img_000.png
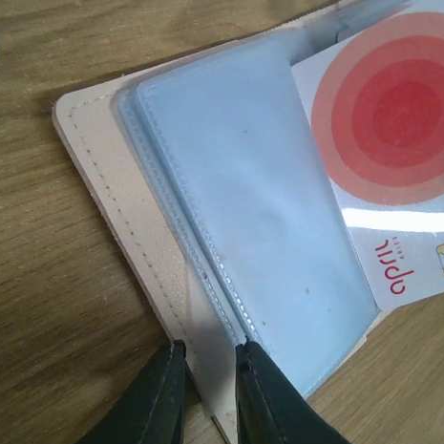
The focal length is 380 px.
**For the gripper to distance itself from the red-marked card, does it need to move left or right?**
left

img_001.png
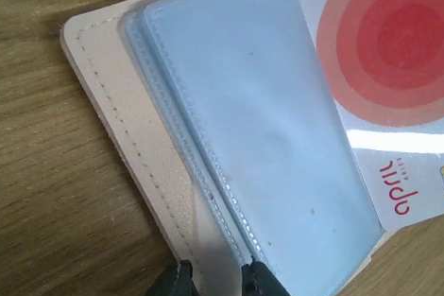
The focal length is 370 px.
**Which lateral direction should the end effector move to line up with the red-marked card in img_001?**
right

